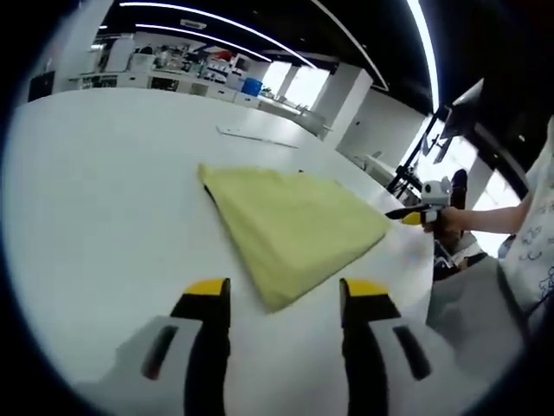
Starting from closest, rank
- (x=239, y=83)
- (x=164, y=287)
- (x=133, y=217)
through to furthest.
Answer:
(x=164, y=287) → (x=133, y=217) → (x=239, y=83)

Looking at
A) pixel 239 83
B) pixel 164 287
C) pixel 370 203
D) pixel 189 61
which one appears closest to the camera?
pixel 164 287

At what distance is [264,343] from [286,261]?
0.306ft

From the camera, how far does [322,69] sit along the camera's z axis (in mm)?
4560

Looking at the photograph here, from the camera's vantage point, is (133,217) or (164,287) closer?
(164,287)

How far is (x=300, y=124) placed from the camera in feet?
9.561

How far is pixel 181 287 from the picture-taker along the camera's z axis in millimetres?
118

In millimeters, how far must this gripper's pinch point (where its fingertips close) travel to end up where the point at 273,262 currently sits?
58

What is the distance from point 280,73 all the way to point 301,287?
7.267 metres

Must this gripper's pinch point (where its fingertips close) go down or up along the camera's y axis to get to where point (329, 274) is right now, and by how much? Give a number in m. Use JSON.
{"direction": "down", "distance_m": 0.032}

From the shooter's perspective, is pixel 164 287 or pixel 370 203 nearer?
pixel 164 287

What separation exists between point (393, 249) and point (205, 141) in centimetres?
46.5

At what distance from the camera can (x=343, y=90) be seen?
3689mm

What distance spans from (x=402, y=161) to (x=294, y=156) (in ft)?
15.517

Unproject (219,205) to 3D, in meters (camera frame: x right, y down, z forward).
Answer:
(-0.077, 0.002, 0.209)

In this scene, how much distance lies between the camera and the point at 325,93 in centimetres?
406.0

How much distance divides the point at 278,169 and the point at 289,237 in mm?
204

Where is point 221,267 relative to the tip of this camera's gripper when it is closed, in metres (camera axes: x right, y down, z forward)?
(-0.054, 0.007, 0.026)

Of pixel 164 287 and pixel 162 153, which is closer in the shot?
pixel 164 287

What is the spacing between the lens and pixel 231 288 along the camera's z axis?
139 mm

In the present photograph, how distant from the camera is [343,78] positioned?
3.622m

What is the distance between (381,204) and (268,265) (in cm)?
51.5

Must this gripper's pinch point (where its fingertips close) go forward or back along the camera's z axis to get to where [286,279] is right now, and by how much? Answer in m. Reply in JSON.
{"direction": "forward", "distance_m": 0.045}

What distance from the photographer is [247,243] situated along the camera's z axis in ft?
0.602

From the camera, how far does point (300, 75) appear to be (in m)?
5.083

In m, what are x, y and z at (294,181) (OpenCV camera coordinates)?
(0.021, -0.044, 0.359)

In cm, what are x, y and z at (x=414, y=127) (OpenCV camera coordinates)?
(343.8, -200.7, 361.6)
